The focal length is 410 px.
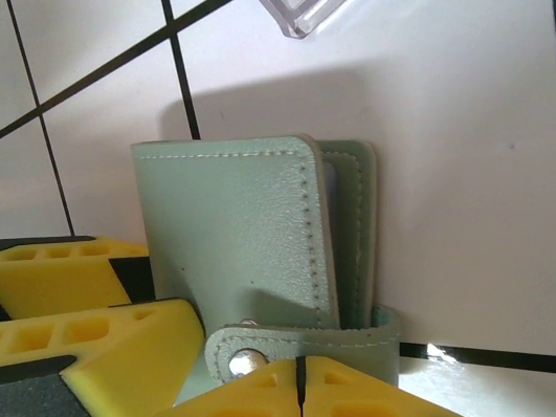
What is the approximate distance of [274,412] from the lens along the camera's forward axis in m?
0.07

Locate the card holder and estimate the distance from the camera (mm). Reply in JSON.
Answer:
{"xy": [236, 229], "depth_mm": 98}

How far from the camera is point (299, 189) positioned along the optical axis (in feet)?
0.28

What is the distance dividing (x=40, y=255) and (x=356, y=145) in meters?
0.11

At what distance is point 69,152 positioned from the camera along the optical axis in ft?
0.61

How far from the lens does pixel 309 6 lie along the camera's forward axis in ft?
0.33

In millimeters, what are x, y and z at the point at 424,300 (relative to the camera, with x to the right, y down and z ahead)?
(35, 22, 96)

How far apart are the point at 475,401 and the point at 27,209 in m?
0.23

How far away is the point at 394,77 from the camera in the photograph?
0.09 m

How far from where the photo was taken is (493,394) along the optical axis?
0.296 ft

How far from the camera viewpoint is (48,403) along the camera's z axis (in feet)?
0.28

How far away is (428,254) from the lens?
0.308 ft

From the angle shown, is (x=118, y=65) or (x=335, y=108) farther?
(x=118, y=65)

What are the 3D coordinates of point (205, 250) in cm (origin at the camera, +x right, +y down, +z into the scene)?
(-1.9, 1.1, 10.8)

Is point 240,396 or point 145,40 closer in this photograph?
point 240,396

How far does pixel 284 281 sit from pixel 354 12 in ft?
0.21

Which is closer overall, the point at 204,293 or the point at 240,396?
the point at 240,396

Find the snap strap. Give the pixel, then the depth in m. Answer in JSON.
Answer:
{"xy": [304, 345], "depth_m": 0.089}

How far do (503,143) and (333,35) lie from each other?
0.05 metres
